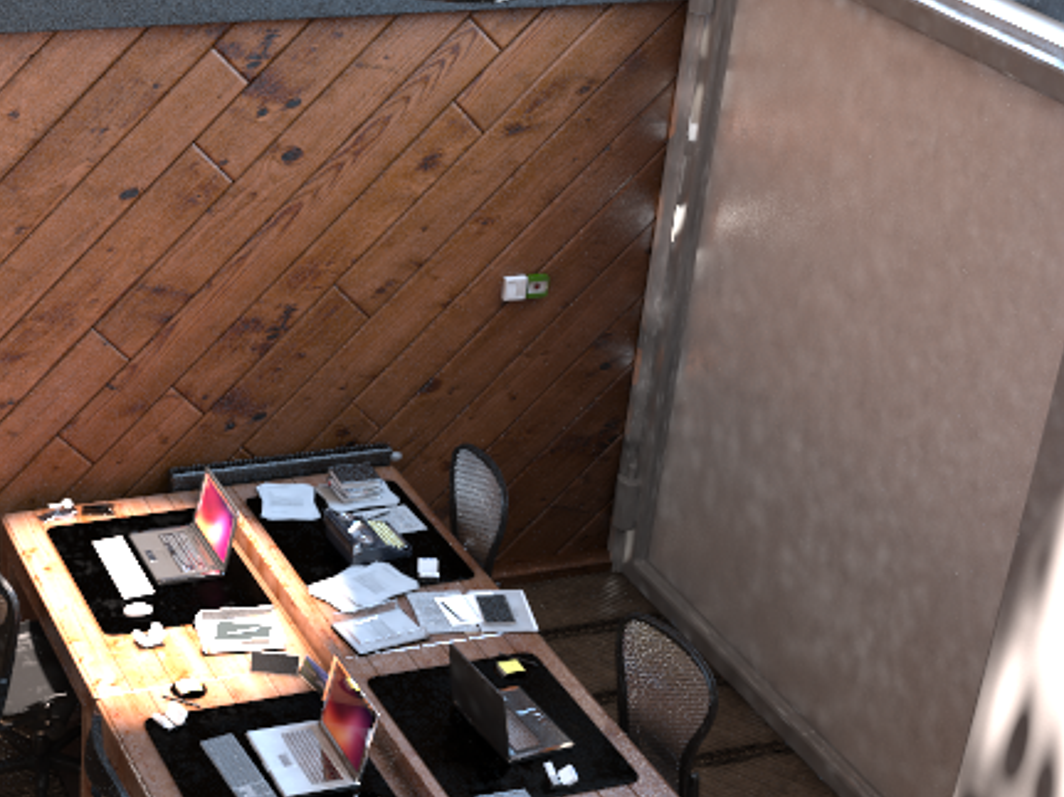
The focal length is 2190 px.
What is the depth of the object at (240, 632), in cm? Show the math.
Endpoints: (196, 634), (285, 626)
Real size: about 33.3 cm
Size in pixels = sqrt((285 - 196)^2 + (634 - 626)^2) = 89 px
Depth = focal length * real size / size in pixels = 2190 * 33.3 / 89 = 819.4 cm
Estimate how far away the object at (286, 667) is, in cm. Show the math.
Endpoints: (250, 659), (325, 674)
Real size: about 27.9 cm
Size in pixels = sqrt((325 - 250)^2 + (674 - 659)^2) = 76 px
Depth = focal length * real size / size in pixels = 2190 * 27.9 / 76 = 804.0 cm
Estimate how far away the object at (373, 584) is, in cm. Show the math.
Endpoints: (318, 597), (404, 573)
Real size: about 34.9 cm
Size in pixels = sqrt((404 - 318)^2 + (597 - 573)^2) = 89 px
Depth = focal length * real size / size in pixels = 2190 * 34.9 / 89 = 858.8 cm
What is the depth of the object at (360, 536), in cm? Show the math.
Endpoints: (326, 535), (403, 536)
Real size: about 30.8 cm
Size in pixels = sqrt((403 - 326)^2 + (536 - 535)^2) = 77 px
Depth = focal length * real size / size in pixels = 2190 * 30.8 / 77 = 876.0 cm
